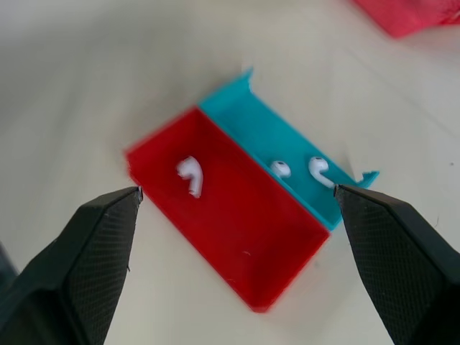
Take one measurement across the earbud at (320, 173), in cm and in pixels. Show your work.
Real size ≈ 3.2 cm
Edges: (315, 157), (324, 185)
Size in the image = sqrt((324 - 315)^2 + (185 - 157)^2) = 29 px
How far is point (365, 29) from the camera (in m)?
0.433
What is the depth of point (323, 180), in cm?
28.6
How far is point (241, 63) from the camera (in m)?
0.345
